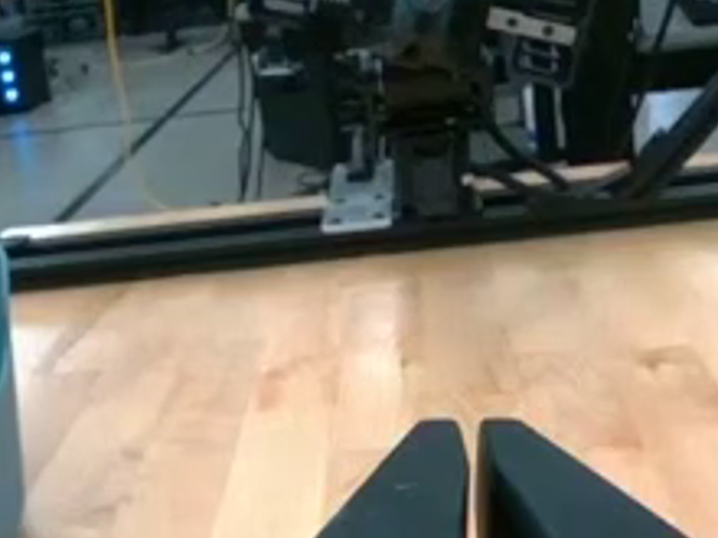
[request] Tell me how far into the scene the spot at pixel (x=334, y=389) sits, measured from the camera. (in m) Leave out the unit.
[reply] 0.559
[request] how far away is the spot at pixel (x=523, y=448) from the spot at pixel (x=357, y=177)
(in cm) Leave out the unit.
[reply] 74.3
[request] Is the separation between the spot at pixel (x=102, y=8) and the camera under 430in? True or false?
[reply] true
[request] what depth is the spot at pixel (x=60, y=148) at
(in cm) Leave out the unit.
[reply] 418.7
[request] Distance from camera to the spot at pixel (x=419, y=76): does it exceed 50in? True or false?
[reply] false
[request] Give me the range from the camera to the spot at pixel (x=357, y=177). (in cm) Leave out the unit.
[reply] 83.5
